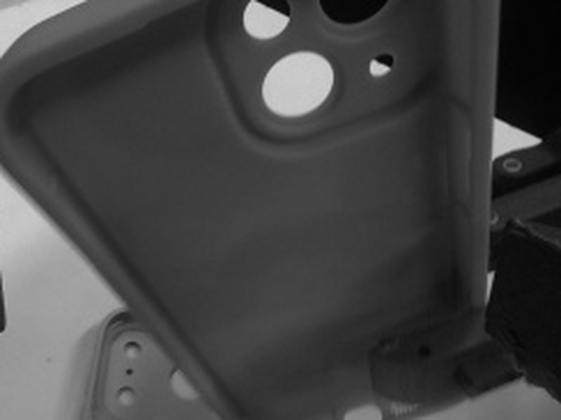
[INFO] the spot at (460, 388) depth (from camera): 5.2 inches
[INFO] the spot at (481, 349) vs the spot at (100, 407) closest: the spot at (481, 349)
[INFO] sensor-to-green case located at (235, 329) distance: 5.0 inches
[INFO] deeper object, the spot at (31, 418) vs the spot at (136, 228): the spot at (31, 418)
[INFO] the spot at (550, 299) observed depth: 3.1 inches
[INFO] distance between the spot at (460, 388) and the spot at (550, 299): 2.4 inches
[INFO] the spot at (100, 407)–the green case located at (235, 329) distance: 3.9 inches
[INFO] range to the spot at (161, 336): 4.7 inches
